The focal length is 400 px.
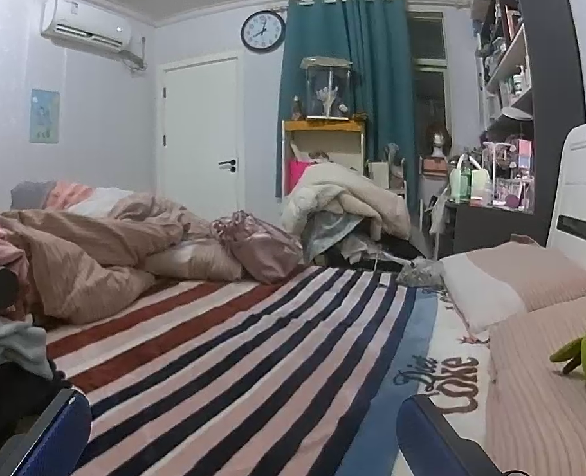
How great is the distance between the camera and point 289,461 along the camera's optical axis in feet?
1.414

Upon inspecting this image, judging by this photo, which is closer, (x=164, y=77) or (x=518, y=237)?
(x=518, y=237)

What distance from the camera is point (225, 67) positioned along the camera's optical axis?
3.385 m

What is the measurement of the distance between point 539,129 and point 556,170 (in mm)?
175

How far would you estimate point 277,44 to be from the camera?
126.65 inches

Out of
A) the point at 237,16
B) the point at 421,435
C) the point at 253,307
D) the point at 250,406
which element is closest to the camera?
the point at 421,435

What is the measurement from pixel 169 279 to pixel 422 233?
6.020 ft

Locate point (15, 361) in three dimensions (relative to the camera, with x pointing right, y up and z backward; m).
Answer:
(-0.339, -0.146, -0.381)

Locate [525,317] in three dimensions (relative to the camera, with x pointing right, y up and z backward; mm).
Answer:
(506, -151, -731)

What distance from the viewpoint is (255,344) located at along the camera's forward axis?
79.9cm

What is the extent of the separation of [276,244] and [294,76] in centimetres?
228.9

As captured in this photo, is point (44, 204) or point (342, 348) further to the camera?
point (44, 204)

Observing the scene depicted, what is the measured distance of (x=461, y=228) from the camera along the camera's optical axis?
4.965 feet

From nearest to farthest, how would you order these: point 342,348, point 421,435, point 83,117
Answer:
point 421,435 < point 342,348 < point 83,117

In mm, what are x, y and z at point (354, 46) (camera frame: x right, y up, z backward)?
(541, 1569, -2953)

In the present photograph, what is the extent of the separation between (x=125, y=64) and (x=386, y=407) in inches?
141.84

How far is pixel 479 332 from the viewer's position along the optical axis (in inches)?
33.26

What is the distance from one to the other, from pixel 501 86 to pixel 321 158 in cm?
150.3

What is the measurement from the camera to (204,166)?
3.552 meters

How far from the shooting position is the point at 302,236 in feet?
6.740

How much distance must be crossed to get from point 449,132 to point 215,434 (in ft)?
9.994

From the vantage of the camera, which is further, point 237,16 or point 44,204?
point 237,16

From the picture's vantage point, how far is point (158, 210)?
1.414m
